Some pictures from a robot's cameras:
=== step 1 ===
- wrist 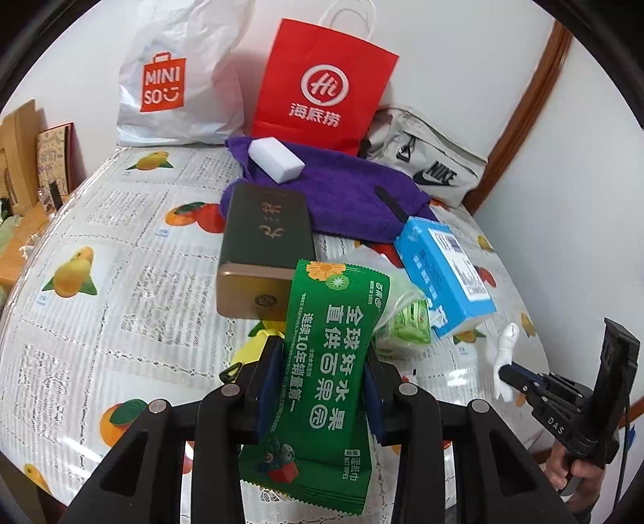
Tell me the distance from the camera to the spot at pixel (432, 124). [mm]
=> Roughly 431mm.
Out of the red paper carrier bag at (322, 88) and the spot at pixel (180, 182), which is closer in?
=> The spot at pixel (180, 182).
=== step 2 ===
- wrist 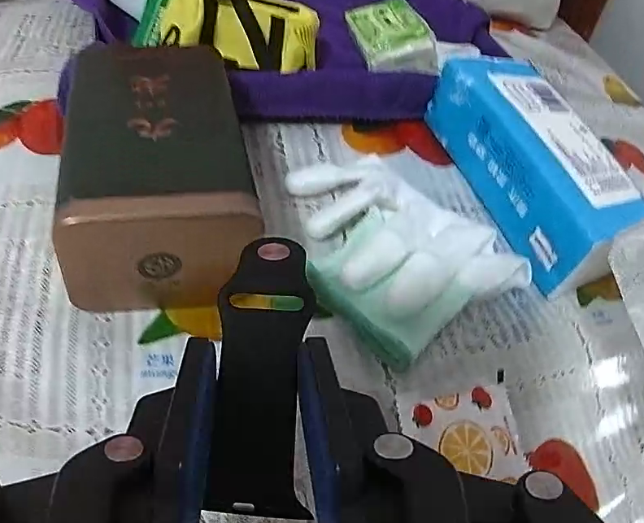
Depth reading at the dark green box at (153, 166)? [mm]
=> Roughly 180mm.
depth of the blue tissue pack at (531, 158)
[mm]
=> Roughly 260mm.
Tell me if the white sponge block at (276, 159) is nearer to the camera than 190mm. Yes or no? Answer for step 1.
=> No.
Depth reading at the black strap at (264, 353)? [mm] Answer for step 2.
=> Roughly 123mm.
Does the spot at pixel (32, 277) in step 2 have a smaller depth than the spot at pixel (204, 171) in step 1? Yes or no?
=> Yes.
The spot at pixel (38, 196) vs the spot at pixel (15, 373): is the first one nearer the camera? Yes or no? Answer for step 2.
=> No.
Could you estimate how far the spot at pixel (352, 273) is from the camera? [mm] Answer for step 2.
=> Roughly 238mm.
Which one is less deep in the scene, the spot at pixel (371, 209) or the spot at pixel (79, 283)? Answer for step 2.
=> The spot at pixel (79, 283).
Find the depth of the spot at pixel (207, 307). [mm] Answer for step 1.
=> Roughly 207mm.
